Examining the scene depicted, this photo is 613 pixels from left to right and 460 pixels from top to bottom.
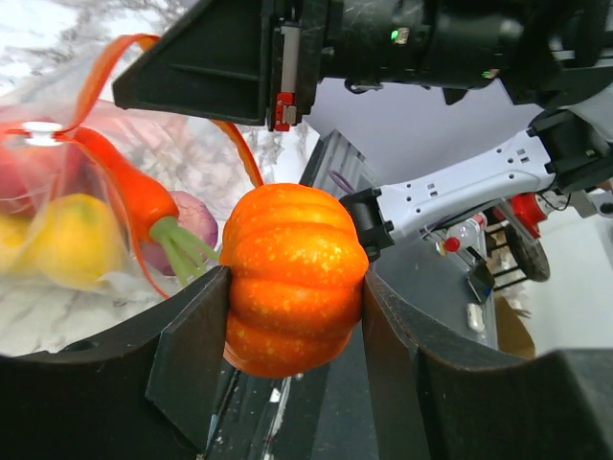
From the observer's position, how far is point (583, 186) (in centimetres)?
40.9

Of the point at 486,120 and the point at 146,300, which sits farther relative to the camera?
the point at 486,120

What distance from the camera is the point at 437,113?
695mm

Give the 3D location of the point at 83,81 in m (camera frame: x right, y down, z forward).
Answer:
(-0.268, -0.182, 0.441)

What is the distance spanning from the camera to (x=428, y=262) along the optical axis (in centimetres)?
80.6

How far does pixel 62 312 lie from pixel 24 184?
13.8 cm

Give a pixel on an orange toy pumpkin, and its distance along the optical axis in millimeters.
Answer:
(295, 268), 128 millimeters

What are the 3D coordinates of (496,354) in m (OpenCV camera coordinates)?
(0.035, 0.022, 0.070)

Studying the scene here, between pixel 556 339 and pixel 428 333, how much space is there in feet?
8.125

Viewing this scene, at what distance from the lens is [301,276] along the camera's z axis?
0.128 meters

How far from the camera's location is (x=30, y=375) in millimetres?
44

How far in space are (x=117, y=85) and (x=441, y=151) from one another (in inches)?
26.44

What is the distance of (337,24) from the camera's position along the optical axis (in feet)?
0.552

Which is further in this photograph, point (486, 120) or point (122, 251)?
point (486, 120)

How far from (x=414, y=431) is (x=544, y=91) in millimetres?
212

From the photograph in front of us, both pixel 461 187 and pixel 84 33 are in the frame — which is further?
pixel 84 33

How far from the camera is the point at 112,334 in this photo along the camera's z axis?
8.3 cm

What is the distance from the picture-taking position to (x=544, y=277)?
1783mm
